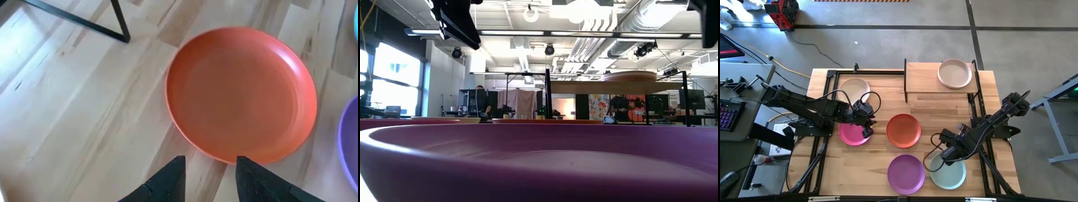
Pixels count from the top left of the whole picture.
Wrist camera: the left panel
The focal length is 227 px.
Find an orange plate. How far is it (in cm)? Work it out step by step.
Pixel: (240, 94)
Opposite edges: (166, 95), (315, 95)
Apparent size = 315 − 166 = 149 px
Physical size ≈ 19.7 cm
Distance from the camera = focal length × physical size ÷ apparent size = 227 × 19.7 ÷ 149 = 30.0 cm
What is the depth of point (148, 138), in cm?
29.4
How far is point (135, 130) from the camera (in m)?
0.296
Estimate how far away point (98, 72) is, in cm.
32.1
